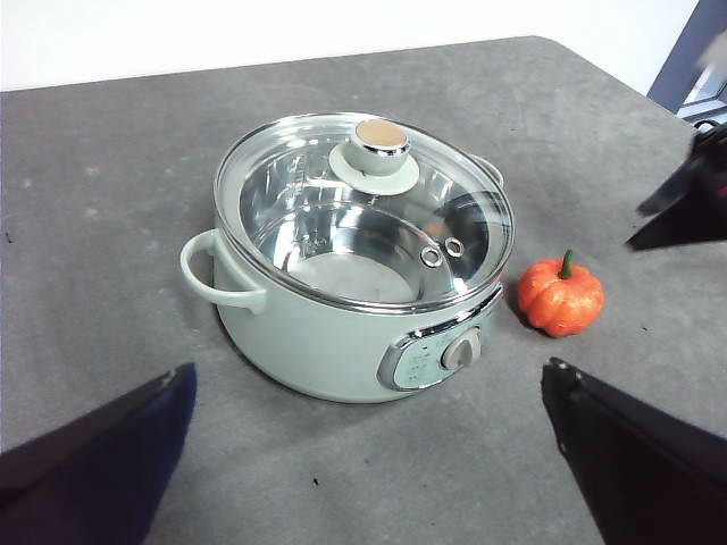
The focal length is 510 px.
Set the gripper width for the orange pumpkin: how wide is it, in millimeters?
Answer: 78mm
Could a parallel gripper set to 510mm close around the pot?
Answer: yes
What is the length of the lid at its widest or tallest, whichever is longer, in millimeters?
Answer: 235mm
